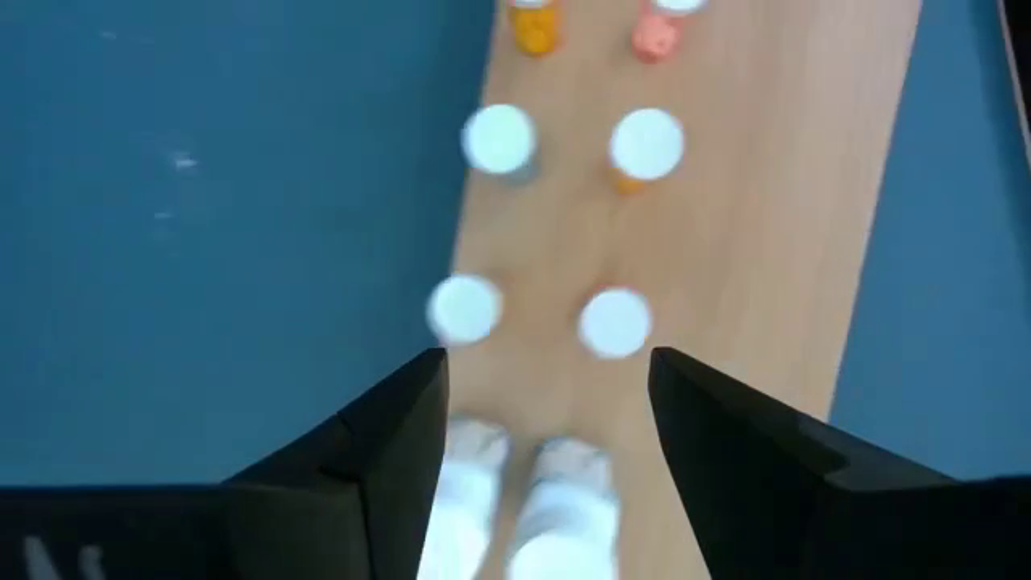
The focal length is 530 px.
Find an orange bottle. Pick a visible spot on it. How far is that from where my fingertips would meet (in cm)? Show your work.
Where the fingertips would meet: at (563, 377), depth ≈ 10.9 cm
Orange bottle: at (542, 33), depth ≈ 23.6 cm
Ahead = object depth - fingertip depth = 23.6 - 10.9 = 12.7 cm
Right of the fingertips ≈ 0.3 cm
Down from the fingertips ≈ -13.4 cm
Distance = sqrt(ahead^2 + right^2 + down^2) = sqrt(12.7^2 + 0.3^2 + (-13.4)^2) = 18.5 cm
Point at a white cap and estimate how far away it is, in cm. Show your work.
Position in the image: (646, 145)
Edge pixels: (609, 144), (683, 144)
Apparent size = 683 - 609 = 74 px
Real size ≈ 2.7 cm
Distance = focal length * real size / apparent size = 530 * 2.7 / 74 = 19.3 cm
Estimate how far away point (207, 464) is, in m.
0.33
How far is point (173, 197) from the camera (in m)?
0.33
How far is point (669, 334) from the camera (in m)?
0.26
